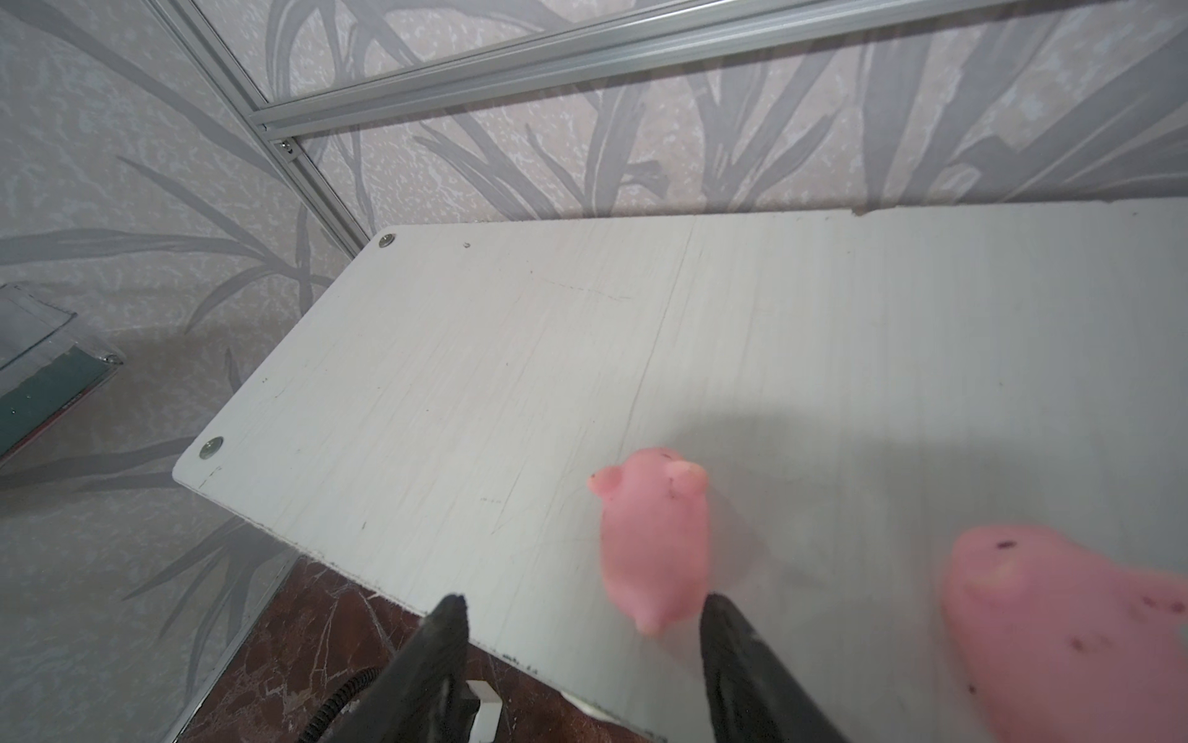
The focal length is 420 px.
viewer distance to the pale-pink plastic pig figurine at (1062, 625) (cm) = 7.6
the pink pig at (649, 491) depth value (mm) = 114
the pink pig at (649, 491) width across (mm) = 29
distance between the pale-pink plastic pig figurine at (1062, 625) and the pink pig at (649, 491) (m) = 0.079
